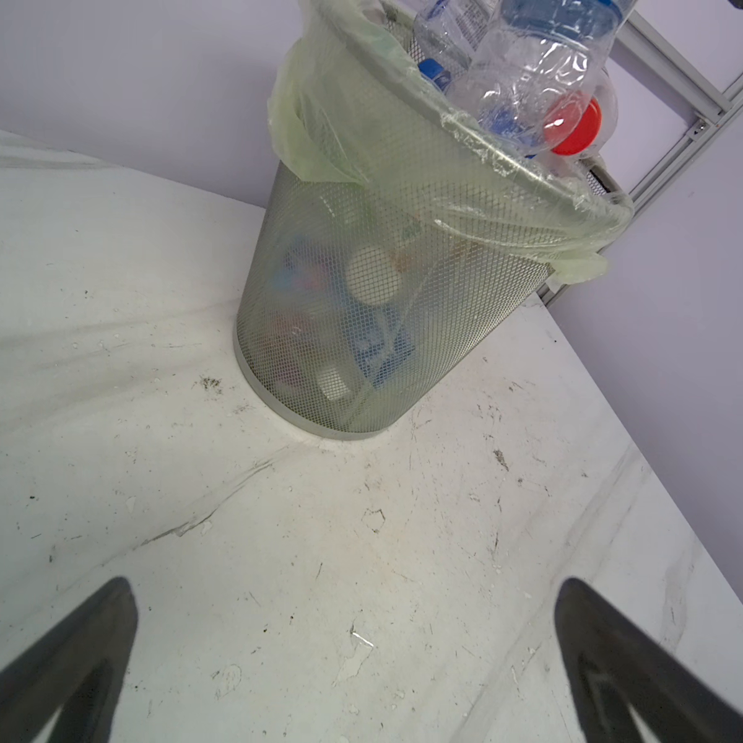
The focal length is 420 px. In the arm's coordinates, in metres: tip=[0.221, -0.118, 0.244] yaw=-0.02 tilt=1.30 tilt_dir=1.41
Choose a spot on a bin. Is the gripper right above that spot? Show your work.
Bin: at (416, 228)
Going straight down, the gripper lands at: (173, 734)
Error right in the picture: about 0.044 m
Error up in the picture: about 0.201 m
Picture right, in the arm's axes = (cos(yaw), sin(yaw)) = (cos(-0.02), sin(-0.02)) = (1.000, -0.020)
Picture up, in the arm's axes = (-sin(yaw), cos(yaw)) = (0.020, 1.000)
Move = error right * picture right + error up * picture up = 0.044 * (1.000, -0.020) + 0.201 * (0.020, 1.000) = (0.048, 0.200) m
Target = tip + move = (0.221, -0.118) + (0.048, 0.200) = (0.269, 0.082) m
Distance to move = sqrt(0.048^2 + 0.200^2) = 0.206 m
Lined up (within 0.02 m)? 0.206 >= 0.02, so no
